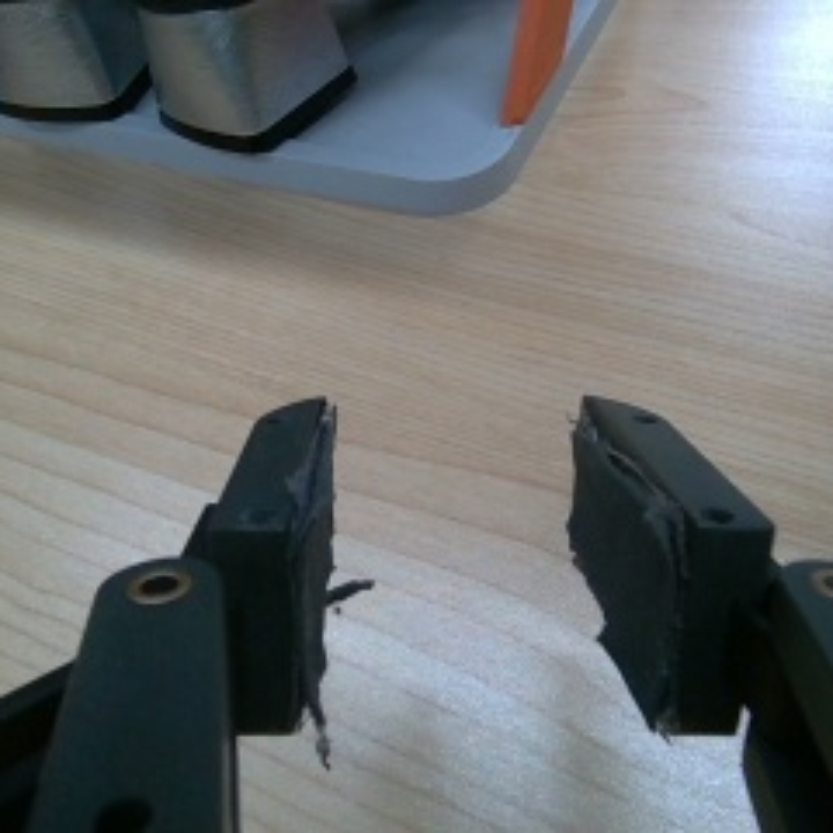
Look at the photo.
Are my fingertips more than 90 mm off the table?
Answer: no
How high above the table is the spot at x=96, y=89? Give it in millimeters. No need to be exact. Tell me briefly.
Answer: Its height is 22 mm.
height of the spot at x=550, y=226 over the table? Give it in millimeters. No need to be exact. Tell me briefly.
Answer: Its height is 0 mm.
